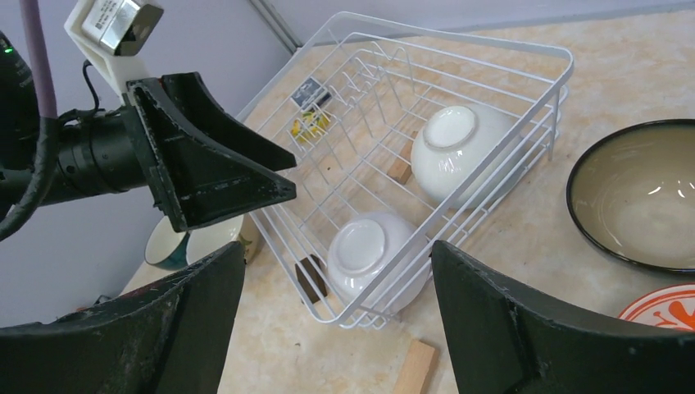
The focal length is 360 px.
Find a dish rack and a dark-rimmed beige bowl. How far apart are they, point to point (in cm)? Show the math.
Dish rack: pixel (397, 70), depth: about 60.2 cm
Dark-rimmed beige bowl: pixel (630, 185), depth: about 29.7 cm
Gap in the image plane: about 26.0 cm
Depth gap = 60.2 - 29.7 = 30.5 cm
Distance = sqrt(gap in the image plane^2 + depth gap^2) = sqrt(26.0^2 + 30.5^2) = 40.1 cm
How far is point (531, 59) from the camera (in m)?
0.458
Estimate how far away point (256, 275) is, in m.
0.524
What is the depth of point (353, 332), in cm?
39.2
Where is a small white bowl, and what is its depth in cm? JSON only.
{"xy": [370, 240], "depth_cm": 34.7}
